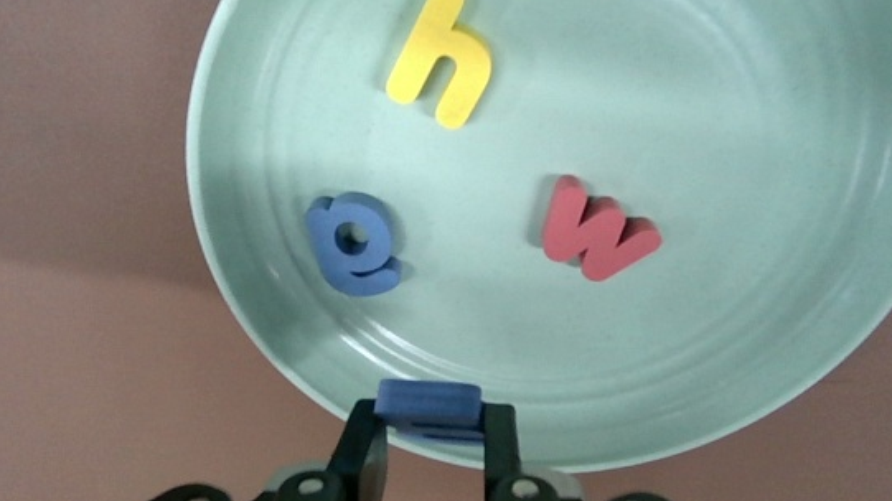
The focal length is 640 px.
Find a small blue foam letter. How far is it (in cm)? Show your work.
Pixel: (429, 406)
Edges: (374, 407), (480, 413)
Size in the image = √((480 - 374)² + (413 - 407)²) = 106 px
Physical size ≈ 2.4 cm
Distance from the camera = focal length × physical size / size in the image = 640 × 2.4 / 106 = 14.5 cm
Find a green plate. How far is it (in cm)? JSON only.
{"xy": [732, 61], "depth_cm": 17.0}
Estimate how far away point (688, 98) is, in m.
0.176
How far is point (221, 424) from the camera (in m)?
0.246
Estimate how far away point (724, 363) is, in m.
0.211
